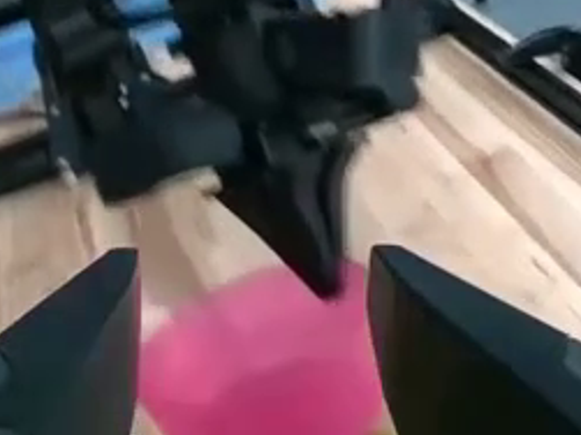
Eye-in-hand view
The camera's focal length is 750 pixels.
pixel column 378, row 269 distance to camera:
10.7 centimetres.
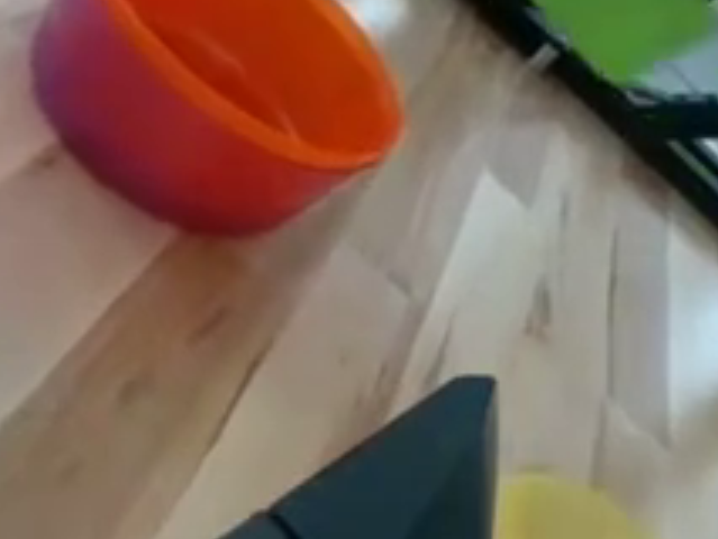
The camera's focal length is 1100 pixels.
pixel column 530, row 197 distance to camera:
56.8 centimetres.
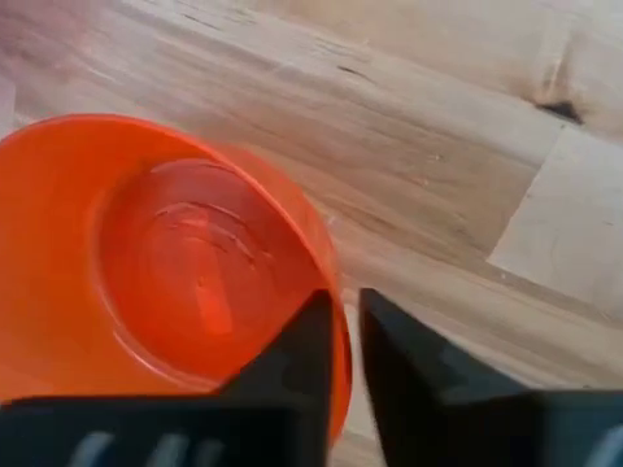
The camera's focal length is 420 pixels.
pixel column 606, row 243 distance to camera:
12.4 centimetres.
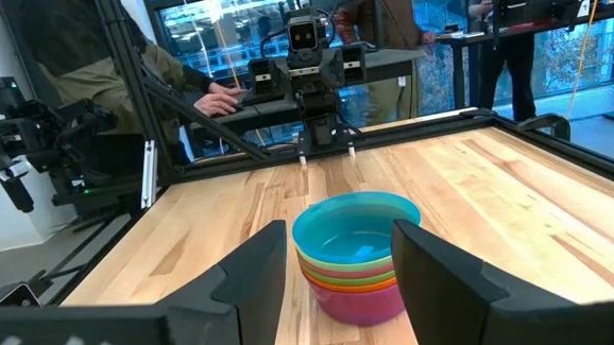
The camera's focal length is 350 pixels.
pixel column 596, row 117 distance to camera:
346.2 centimetres.
